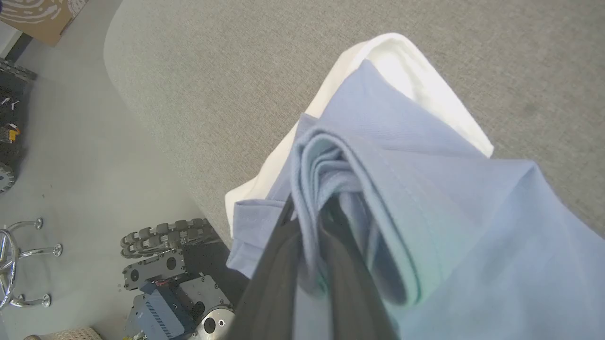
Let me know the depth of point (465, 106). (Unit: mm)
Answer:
about 149 mm
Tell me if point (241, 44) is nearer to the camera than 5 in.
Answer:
nope
